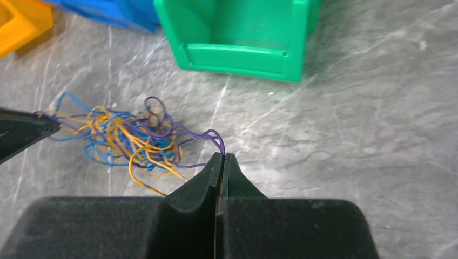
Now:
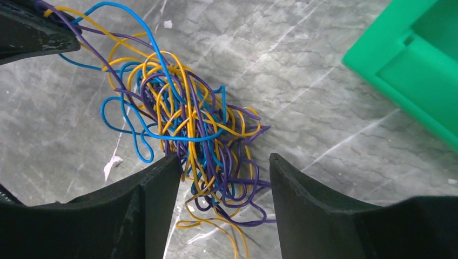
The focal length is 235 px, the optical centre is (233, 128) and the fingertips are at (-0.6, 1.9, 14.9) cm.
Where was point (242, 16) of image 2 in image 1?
[145, 80]
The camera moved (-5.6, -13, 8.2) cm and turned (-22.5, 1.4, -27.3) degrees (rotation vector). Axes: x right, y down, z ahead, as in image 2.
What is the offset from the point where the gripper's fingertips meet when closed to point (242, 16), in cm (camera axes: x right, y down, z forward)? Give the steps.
Match in image 1: (145, 80)
Lens distortion: small
Corrected for the turn = (145, 80) rotated by (22.5, -1.4, 27.3) degrees = (183, -77)
Shift in y = -77 - 16 = -93 px
Pixels from centre = -77 - 128 = -205 px
Depth = (focal length * move down - pixels from centre * move ahead) / shift = (235 * (-13) - (-205) * 8.2) / (-93) = (-3055 - (-1681)) / (-93) = -1374 / (-93) = 14.8 cm
Right of the camera = (x - centre x) * depth / focal length = (242 - 233) * 14.8 / 235 = 0.6 cm
Down from the camera = (y - centre y) * depth / focal length = (16 - 128) * 14.8 / 235 = -7.1 cm
From the fingertips = (right, down, depth) - fingertips = (0.6, -7.1, 14.8) - (-0.6, 1.9, 14.9) = (1.2, -9.0, -0.1) cm
Between the fingers? no
